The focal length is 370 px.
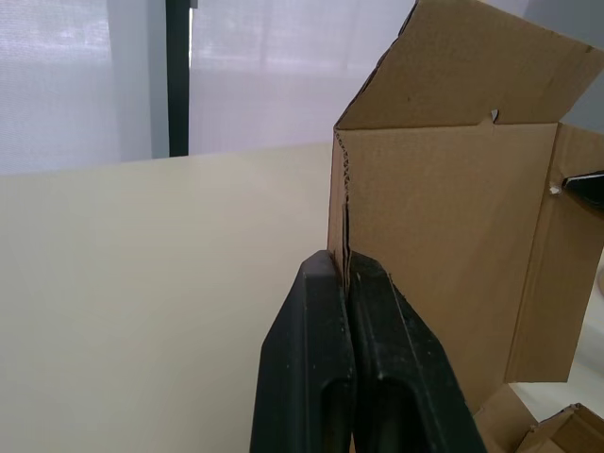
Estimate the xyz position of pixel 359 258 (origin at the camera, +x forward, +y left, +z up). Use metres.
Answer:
(0.081, -0.012, -0.007)

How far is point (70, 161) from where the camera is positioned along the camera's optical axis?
604 millimetres

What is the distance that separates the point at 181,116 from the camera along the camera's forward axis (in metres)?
0.646

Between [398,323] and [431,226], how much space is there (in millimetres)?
86

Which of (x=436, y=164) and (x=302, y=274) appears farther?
(x=436, y=164)

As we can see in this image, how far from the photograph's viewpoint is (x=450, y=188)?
14.4 cm

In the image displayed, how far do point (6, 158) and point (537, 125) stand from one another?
68.2 cm

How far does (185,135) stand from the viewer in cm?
66.9

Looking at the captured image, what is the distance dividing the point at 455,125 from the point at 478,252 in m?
0.079

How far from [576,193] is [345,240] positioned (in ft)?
0.631

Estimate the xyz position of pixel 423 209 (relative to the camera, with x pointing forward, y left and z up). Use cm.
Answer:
(13.6, -4.4, 0.6)

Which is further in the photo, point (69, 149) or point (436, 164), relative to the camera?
point (69, 149)

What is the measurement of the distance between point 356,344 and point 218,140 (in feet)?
2.356

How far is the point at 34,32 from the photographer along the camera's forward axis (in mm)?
485

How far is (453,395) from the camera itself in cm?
5.6

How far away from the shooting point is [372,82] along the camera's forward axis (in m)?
0.087

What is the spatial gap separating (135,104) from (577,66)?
23.90 inches

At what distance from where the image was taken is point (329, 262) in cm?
8.2

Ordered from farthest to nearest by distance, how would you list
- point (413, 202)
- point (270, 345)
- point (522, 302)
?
point (522, 302), point (413, 202), point (270, 345)

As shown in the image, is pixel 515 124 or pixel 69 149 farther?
pixel 69 149

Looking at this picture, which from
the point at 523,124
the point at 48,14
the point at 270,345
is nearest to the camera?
the point at 270,345

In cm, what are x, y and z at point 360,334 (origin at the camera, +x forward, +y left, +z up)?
(6.4, -1.0, -1.9)

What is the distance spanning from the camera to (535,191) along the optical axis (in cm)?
20.0
